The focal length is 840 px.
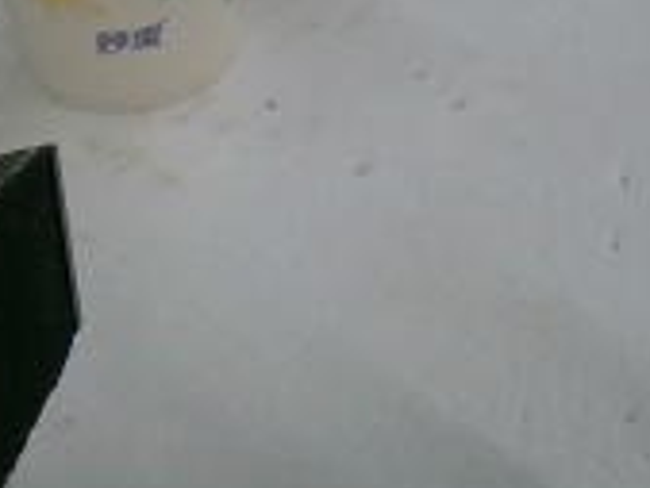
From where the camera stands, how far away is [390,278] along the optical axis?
16.0 centimetres

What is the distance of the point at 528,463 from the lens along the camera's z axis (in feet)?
0.434

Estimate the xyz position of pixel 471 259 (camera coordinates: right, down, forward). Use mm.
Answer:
(28, 3, 163)

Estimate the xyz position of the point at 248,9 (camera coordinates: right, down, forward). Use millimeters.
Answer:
(-21, -64, 228)

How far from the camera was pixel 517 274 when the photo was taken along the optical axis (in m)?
0.160

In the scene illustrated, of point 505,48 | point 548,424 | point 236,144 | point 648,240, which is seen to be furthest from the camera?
point 505,48

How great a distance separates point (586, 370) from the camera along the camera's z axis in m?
0.144

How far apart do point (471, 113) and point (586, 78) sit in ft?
0.105

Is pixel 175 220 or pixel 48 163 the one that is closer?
pixel 48 163

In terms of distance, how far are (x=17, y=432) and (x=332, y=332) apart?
72 mm

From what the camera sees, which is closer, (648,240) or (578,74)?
(648,240)

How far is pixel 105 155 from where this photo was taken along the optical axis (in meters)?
0.187

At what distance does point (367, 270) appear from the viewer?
6.35 inches

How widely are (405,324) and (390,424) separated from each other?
0.070 ft

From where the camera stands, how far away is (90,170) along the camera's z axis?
0.603 feet

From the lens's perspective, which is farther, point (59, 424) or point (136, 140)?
point (136, 140)

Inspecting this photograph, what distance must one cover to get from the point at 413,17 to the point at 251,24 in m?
0.043

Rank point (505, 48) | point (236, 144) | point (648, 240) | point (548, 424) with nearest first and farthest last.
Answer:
point (548, 424), point (648, 240), point (236, 144), point (505, 48)

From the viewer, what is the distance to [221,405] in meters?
0.141

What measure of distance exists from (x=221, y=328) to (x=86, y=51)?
2.95 inches

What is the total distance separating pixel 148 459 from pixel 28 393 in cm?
4.7

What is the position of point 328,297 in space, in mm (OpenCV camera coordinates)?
(1, 10, 157)

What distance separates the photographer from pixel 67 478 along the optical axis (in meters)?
0.133
